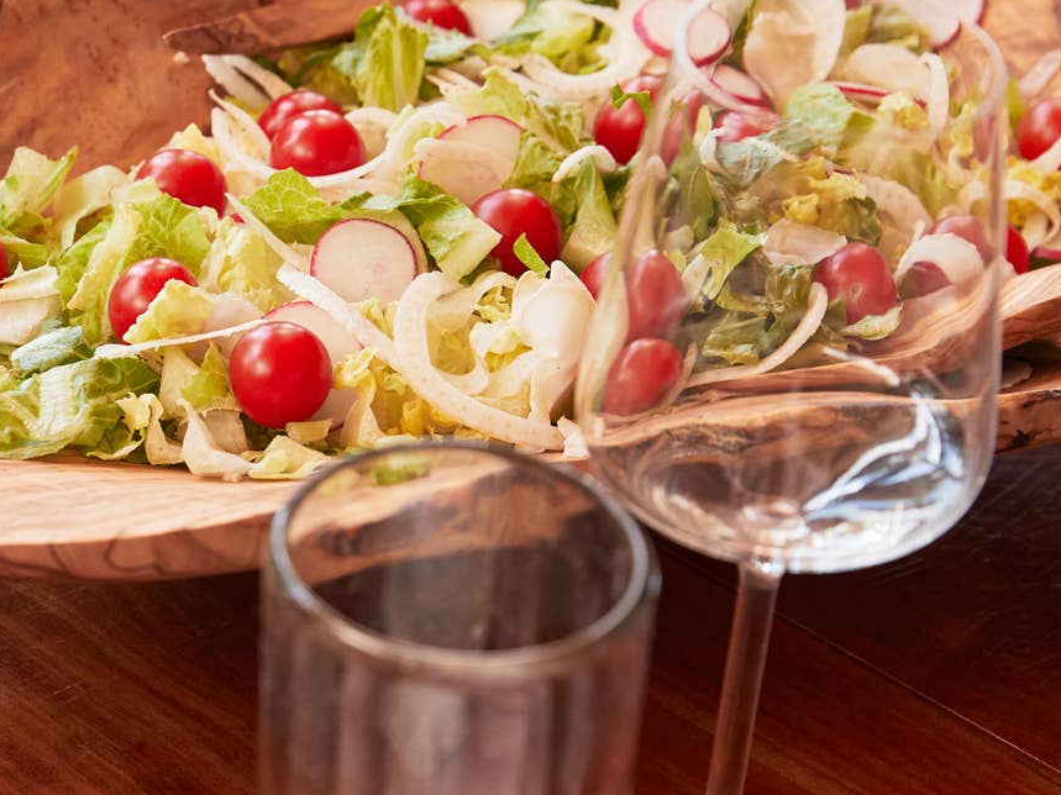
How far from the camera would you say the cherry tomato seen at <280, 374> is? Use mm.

around 701 millimeters

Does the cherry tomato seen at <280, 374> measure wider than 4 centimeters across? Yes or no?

no

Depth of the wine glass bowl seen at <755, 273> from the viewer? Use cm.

around 60.2 centimeters

